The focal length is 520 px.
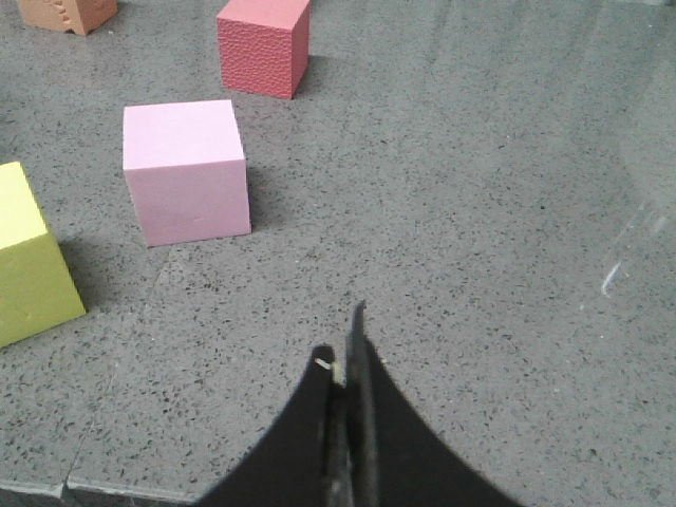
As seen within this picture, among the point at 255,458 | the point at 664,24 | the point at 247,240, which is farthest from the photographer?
the point at 664,24

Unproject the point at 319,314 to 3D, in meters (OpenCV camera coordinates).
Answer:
(-0.008, 0.041, 0.289)

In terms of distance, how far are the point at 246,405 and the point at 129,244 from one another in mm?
129

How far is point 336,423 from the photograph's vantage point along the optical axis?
0.278 ft

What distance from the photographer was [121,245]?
313 mm

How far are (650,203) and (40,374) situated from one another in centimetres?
40.1

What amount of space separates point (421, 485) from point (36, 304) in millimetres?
247

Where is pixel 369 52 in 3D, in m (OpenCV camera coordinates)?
(0.034, -0.184, 0.509)

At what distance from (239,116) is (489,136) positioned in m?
0.203

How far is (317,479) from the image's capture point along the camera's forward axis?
0.220 feet

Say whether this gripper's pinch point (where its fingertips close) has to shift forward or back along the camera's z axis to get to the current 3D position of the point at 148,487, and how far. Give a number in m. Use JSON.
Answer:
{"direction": "forward", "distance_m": 0.105}

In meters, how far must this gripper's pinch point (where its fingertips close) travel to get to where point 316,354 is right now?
0.015

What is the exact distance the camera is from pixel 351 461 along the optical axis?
0.099 meters

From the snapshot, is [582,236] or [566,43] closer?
[582,236]

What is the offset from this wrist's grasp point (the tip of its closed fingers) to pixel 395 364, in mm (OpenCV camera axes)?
(29, 32, 154)

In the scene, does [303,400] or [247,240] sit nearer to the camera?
[303,400]

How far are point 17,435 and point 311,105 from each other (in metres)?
0.310

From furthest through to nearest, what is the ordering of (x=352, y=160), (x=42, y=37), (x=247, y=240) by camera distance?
(x=42, y=37) → (x=352, y=160) → (x=247, y=240)

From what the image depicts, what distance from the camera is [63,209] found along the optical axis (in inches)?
12.99

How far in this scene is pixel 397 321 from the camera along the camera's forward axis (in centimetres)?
29.0

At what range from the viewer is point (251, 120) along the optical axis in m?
0.414

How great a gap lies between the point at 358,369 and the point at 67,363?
21.2 cm

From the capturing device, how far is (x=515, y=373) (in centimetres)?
27.3

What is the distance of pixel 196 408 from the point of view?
0.247m

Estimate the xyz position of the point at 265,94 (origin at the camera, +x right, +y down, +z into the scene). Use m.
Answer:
(-0.058, -0.123, 0.439)

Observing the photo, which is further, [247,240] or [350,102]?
[350,102]

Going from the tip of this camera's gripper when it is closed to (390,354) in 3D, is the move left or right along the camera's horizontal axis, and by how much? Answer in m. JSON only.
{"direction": "right", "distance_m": 0.026}
